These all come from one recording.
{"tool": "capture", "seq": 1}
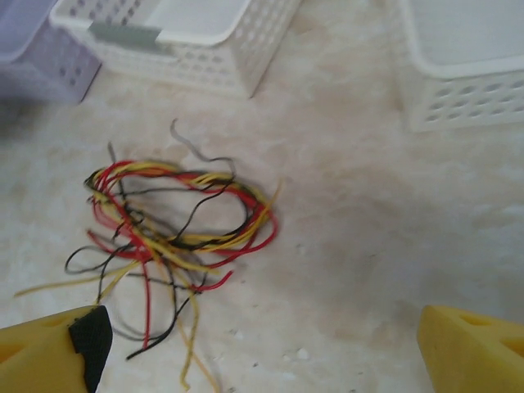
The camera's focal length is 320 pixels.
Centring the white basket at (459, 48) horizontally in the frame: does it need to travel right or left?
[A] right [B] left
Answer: B
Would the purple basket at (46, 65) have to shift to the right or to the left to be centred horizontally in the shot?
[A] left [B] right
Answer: B
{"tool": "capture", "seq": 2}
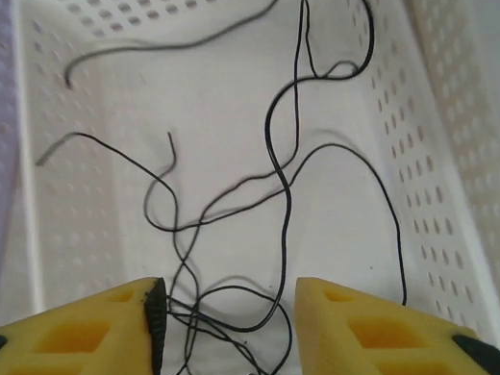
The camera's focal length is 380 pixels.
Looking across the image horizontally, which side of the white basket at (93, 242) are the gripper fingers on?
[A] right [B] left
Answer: A
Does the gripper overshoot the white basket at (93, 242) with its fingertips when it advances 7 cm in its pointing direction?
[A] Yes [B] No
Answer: B
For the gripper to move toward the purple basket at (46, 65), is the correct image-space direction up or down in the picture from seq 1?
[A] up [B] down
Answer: A
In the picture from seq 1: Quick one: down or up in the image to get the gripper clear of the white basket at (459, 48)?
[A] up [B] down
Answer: B
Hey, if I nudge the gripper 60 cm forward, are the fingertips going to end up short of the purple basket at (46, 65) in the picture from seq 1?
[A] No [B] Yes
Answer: A
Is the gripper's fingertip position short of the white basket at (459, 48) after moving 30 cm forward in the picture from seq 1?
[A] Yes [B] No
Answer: B
